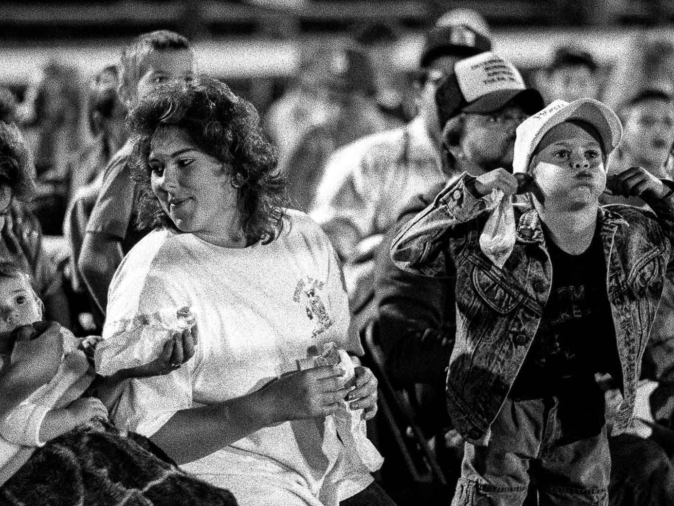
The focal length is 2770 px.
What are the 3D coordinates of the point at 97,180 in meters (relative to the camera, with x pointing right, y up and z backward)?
(-0.80, 0.24, -9.24)

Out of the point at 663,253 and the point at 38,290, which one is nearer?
the point at 663,253

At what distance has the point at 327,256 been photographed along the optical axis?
20.9 ft

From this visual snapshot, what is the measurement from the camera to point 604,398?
6.49 m

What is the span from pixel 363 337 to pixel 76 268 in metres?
1.08

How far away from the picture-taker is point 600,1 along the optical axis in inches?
1081

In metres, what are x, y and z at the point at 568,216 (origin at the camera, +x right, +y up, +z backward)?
(0.53, 0.08, -6.34)

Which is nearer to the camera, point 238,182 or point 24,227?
point 238,182

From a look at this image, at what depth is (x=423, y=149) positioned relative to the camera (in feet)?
34.3

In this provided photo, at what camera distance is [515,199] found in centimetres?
636

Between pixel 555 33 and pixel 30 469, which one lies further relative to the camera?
pixel 555 33

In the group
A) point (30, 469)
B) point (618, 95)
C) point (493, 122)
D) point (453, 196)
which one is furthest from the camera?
point (618, 95)

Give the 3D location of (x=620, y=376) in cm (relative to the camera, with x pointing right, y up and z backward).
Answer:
(66, -29, -643)

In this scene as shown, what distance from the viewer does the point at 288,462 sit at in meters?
5.92

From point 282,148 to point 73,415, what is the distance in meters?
13.5

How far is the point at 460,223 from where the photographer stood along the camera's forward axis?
631 cm

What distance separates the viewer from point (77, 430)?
539 centimetres

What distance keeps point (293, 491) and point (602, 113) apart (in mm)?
1205

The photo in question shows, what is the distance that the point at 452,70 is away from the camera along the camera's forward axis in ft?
27.1

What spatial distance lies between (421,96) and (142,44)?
99.7 inches

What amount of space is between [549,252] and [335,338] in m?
0.56

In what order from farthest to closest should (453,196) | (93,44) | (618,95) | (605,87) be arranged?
(93,44) > (605,87) > (618,95) > (453,196)

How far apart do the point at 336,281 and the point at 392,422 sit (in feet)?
4.60
